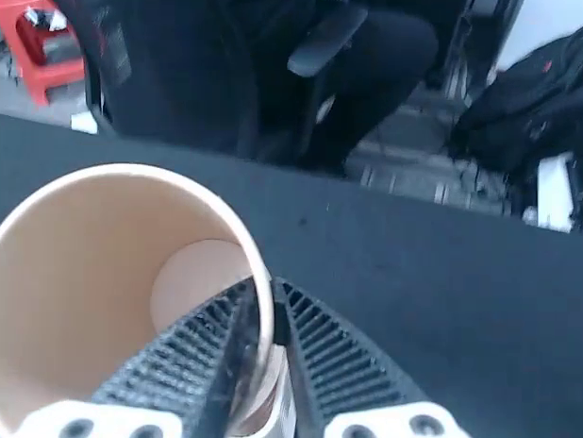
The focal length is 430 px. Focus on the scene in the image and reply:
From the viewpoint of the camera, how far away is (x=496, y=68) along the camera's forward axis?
900 millimetres

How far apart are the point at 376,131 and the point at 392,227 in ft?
1.709

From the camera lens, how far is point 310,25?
622 mm

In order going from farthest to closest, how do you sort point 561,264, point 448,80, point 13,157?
point 448,80 > point 13,157 > point 561,264

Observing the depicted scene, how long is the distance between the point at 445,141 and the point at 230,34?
495 millimetres

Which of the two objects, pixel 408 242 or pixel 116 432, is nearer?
pixel 116 432

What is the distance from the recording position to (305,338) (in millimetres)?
101

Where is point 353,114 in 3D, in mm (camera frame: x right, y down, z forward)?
(107, -181, 741)

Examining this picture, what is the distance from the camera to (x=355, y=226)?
41.1 centimetres

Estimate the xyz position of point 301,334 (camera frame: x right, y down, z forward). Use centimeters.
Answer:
(0.2, 2.8, 10.3)

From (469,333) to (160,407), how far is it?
1.086 feet

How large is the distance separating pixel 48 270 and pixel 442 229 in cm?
33.9

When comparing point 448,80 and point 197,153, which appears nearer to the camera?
point 197,153

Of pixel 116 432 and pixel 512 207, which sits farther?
pixel 512 207

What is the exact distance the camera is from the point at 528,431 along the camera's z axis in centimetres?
32.1

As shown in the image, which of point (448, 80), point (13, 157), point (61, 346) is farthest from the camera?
point (448, 80)

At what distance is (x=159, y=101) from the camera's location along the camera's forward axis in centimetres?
65.8

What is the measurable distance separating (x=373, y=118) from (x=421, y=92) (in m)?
0.244

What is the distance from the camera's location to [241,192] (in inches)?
17.34

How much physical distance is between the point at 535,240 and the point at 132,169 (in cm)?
37.5

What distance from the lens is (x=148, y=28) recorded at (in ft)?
1.895

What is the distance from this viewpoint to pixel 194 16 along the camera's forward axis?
0.554 meters

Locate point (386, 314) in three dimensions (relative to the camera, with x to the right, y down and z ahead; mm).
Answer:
(81, 82, 370)
